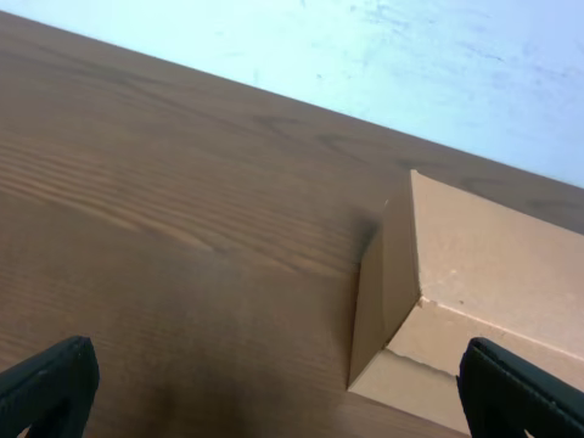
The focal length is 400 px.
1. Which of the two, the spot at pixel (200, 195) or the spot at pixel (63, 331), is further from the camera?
the spot at pixel (200, 195)
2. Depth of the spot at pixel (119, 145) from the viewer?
15.6 in
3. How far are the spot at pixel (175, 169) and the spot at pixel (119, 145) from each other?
2.5 in
